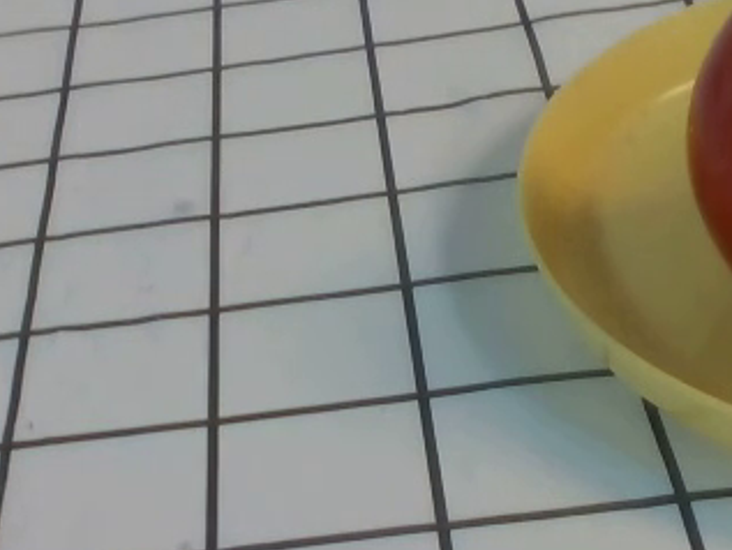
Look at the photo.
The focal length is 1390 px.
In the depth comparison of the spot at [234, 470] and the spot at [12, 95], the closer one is the spot at [234, 470].
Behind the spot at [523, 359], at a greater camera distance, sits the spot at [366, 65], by 11.1 centimeters.
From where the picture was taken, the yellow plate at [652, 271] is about 34.0 centimeters away.
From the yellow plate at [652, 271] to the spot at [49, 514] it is 15.3 centimeters.
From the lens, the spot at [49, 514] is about 30.5 centimeters away.
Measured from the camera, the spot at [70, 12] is 48.7 centimeters away.
